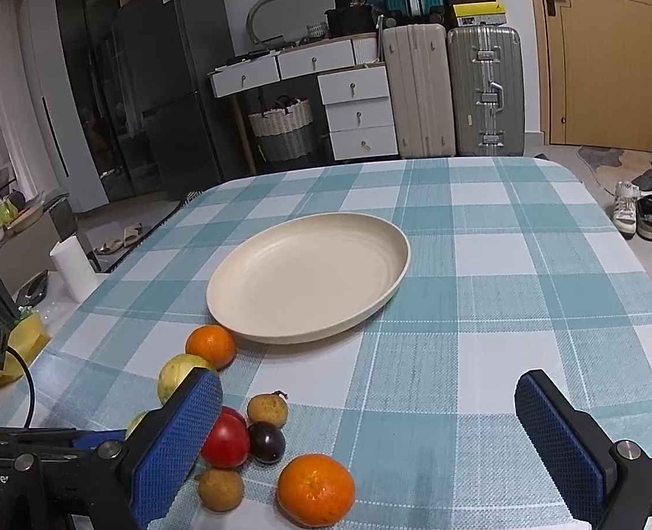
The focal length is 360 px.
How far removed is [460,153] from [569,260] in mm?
1885

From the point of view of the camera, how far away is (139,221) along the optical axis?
2.536 meters

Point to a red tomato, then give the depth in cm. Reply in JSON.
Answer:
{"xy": [227, 444], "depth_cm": 18.9}

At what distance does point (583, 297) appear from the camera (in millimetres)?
273

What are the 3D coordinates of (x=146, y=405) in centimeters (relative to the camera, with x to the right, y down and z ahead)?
(-16.7, 12.4, 27.7)

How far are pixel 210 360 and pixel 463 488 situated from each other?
0.210 m

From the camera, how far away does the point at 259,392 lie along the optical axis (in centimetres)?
26.3

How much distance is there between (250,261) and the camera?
0.405m

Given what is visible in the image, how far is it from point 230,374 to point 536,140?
2.968 metres

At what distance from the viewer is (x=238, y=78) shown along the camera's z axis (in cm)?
216.1

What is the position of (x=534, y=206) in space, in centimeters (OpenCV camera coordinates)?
(27.8, -8.1, 41.8)

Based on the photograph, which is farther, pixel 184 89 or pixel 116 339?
pixel 184 89

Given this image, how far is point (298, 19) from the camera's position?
2256mm

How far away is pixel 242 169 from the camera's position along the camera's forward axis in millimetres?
2676

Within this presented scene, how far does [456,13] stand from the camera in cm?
159.7

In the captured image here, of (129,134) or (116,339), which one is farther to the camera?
(129,134)

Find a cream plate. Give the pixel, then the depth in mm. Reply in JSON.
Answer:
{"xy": [259, 303], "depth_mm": 356}

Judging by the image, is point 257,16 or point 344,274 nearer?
point 344,274

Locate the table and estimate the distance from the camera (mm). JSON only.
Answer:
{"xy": [498, 279], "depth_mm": 312}

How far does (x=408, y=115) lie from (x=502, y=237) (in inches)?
71.86

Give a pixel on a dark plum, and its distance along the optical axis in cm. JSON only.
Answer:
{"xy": [268, 441], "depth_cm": 20.3}
